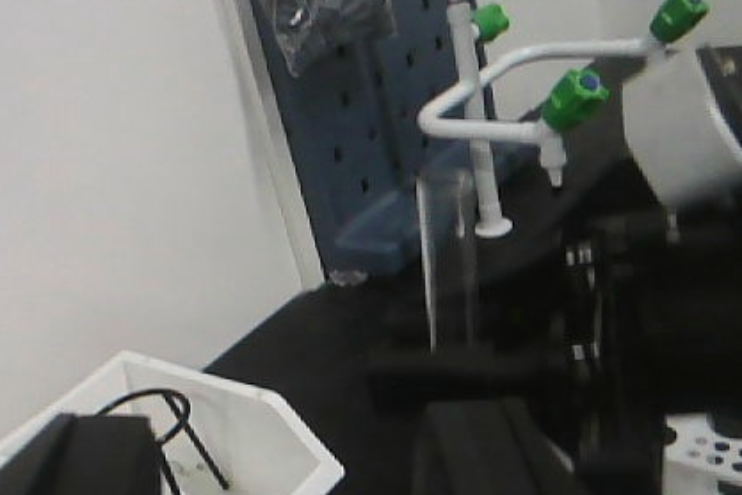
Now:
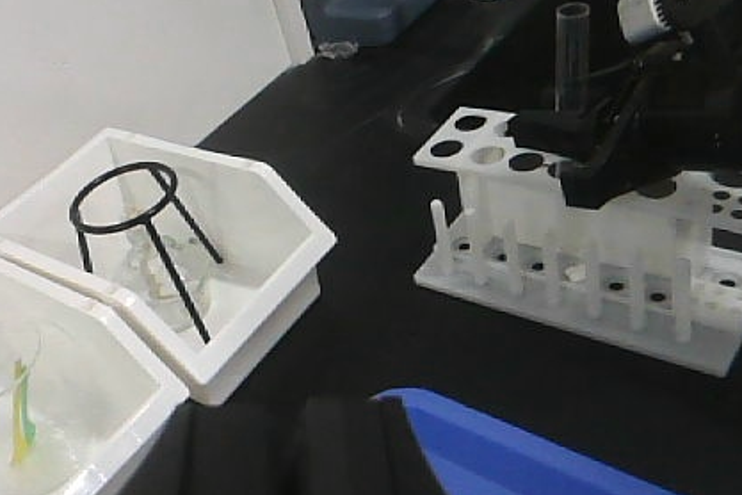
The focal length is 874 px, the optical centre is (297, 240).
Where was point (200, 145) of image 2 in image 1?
[212, 368]
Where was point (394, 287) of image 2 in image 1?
out of view
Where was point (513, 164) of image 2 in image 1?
hidden
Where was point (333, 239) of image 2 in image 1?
[342, 471]
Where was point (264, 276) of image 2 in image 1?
out of view
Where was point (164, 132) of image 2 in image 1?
[178, 354]
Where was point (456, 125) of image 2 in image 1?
hidden
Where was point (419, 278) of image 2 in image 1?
out of view
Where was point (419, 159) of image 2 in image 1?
hidden
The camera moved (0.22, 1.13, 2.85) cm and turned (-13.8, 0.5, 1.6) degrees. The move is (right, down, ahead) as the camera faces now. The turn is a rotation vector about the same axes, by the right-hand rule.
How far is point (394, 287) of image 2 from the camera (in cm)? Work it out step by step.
Match in image 1: out of view, so can't triangulate
Depth by eye ≈ 66.9 cm
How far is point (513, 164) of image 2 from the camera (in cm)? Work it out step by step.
Match in image 1: hidden, so can't triangulate
Depth by eye ≈ 58.6 cm
